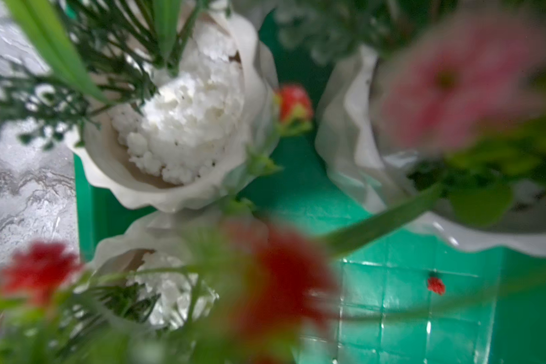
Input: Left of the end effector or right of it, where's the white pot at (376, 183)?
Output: Right.
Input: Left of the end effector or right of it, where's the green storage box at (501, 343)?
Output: Right.
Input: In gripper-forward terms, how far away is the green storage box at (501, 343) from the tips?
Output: 1.8cm.
